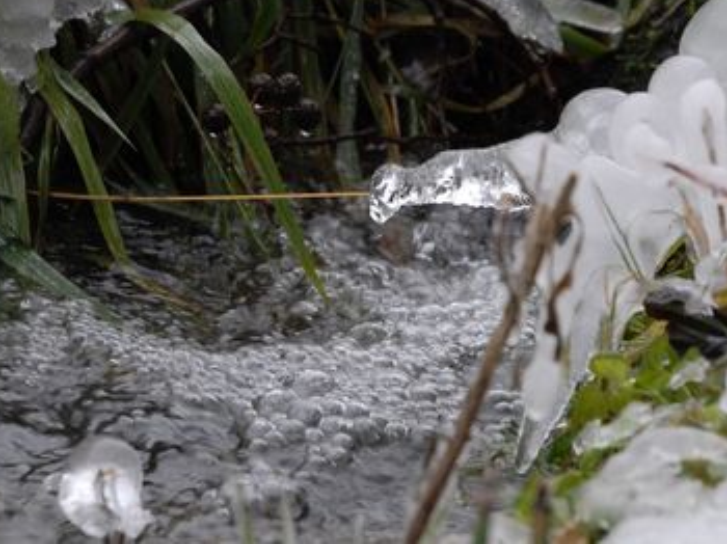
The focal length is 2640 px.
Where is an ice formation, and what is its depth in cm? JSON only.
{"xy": [104, 488], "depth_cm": 69.7}
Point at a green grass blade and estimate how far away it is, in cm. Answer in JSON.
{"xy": [239, 123], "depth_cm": 89.7}
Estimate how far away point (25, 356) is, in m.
0.826
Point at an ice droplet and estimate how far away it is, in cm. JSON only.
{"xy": [447, 183], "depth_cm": 88.1}
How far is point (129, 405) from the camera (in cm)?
79.9
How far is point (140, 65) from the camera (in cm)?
96.0
